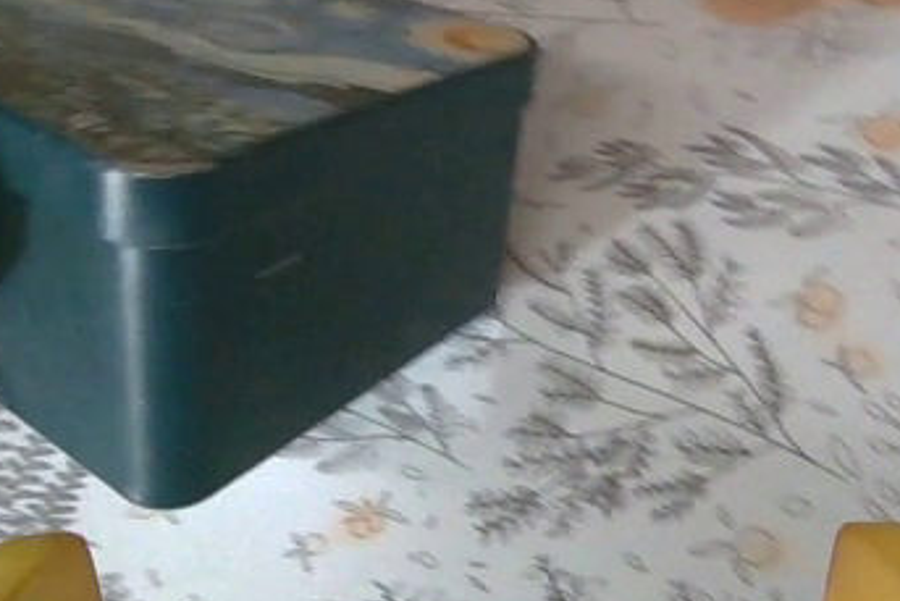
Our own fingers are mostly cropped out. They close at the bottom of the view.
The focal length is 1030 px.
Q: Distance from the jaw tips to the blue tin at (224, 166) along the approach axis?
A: Roughly 10 cm ahead of the tips.
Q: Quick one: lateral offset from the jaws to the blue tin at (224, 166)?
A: Roughly 4 cm left.
